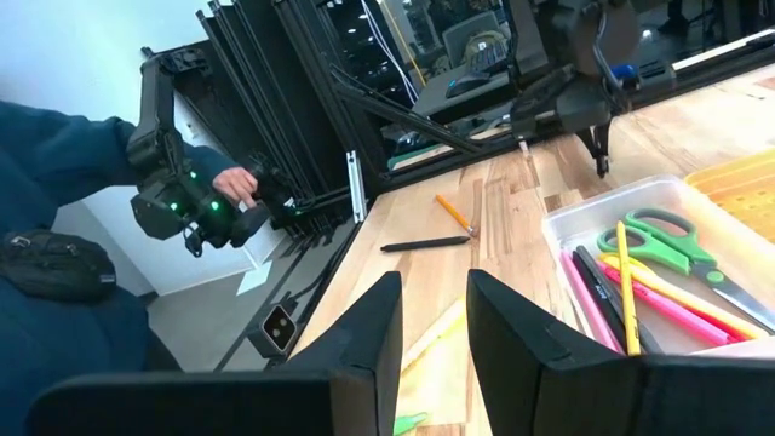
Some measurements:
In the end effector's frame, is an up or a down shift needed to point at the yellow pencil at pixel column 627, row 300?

down

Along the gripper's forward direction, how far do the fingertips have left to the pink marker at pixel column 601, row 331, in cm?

around 15.2 cm

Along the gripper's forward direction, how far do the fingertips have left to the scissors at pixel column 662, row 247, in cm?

around 21.1 cm

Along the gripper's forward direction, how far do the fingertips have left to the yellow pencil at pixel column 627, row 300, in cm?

around 16.2 cm

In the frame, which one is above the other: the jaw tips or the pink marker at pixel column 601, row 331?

the jaw tips

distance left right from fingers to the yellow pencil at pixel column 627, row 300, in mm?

right: 166 mm

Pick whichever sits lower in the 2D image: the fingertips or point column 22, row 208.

the fingertips

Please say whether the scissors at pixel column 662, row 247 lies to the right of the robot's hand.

yes

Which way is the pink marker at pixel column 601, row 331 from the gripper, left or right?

right

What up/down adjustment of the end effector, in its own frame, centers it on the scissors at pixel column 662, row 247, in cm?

down: 8.6 cm

